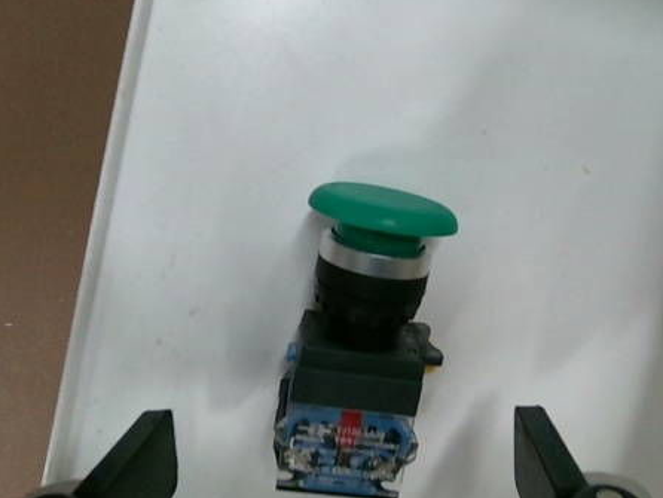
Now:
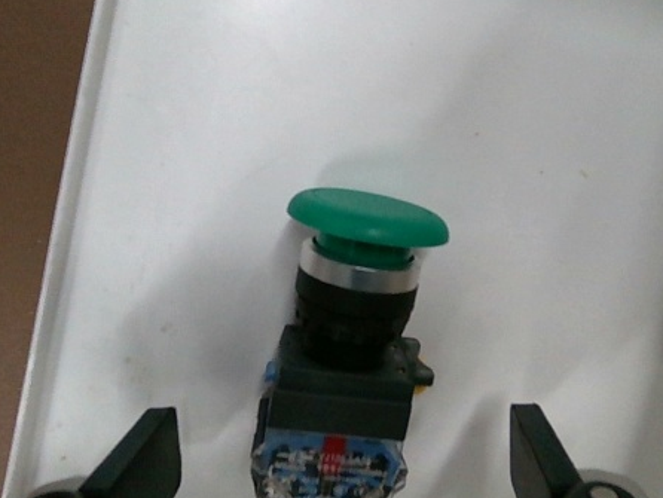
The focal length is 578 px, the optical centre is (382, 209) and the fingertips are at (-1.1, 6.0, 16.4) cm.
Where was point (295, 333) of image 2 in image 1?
[314, 316]
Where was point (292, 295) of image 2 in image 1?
[312, 280]
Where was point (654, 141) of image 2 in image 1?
[654, 140]
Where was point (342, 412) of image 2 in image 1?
[357, 389]
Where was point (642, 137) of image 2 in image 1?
[642, 135]
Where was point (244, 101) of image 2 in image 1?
[268, 101]
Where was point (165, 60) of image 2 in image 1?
[195, 63]
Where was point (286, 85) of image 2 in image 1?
[306, 86]
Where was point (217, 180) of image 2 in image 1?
[243, 174]
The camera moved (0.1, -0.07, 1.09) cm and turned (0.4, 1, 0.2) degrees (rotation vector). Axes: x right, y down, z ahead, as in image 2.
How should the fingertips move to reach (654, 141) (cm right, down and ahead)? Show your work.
Match in image 1: (654, 140)
Lens distortion: small
Corrected for the turn = (654, 140) rotated by (-0.4, -1, -0.2) degrees = (641, 144)
Shift in x = 641 − 654 = -13 px
Pixels from centre = 641 − 382 = 259 px
Depth = (focal length × move right − pixels from centre × move ahead) ÷ shift = (578 × 0.1 − 259 × 1.09) ÷ (-13) = (57.8 − 282.31) ÷ (-13) = -224.51 ÷ (-13) = 17.3 cm
Right of the camera = (x − centre x) × depth ÷ focal length = (654 − 382) × 17.3 ÷ 578 = 8.1 cm
Down from the camera = (y − centre y) × depth ÷ focal length = (141 − 209) × 17.3 ÷ 578 = -2.0 cm
From the fingertips = (right, down, depth) − fingertips = (8.1, -2.0, 17.3) − (-1.1, 6.0, 16.4) = (9.2, -8.0, 0.9) cm
Between the fingers? no
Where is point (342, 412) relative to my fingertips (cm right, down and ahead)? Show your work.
Match in image 1: (357, 389)
Lens distortion: small
Corrected for the turn = (357, 389) rotated by (-0.4, -1, -0.2) degrees = (347, 394)
Shift in y = 394 − 412 = -18 px
Pixels from centre = 394 − 209 = 185 px
Depth = (focal length × move down − pixels from centre × move ahead) ÷ shift = (578 × (-0.07) − 185 × 1.09) ÷ (-18) = (-40.46 − 201.65) ÷ (-18) = -242.11 ÷ (-18) = 13.5 cm
Right of the camera = (x − centre x) × depth ÷ focal length = (342 − 382) × 13.5 ÷ 578 = -0.9 cm
Down from the camera = (y − centre y) × depth ÷ focal length = (412 − 209) × 13.5 ÷ 578 = 4.7 cm
From the fingertips = (right, down, depth) − fingertips = (-0.9, 4.7, 13.5) − (-1.1, 6.0, 16.4) = (0.2, -1.3, -2.9) cm
Between the fingers? maybe
